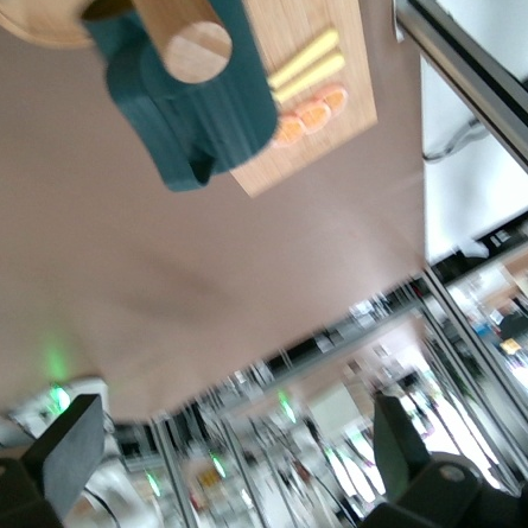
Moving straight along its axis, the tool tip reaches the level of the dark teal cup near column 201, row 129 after 4.5 cm.
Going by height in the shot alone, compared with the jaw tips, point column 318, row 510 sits lower.
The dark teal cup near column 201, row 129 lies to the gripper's left.
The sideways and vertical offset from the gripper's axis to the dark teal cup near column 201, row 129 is 1.8 cm to the left and 11.0 cm up.
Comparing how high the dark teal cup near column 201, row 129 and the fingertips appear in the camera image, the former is higher.
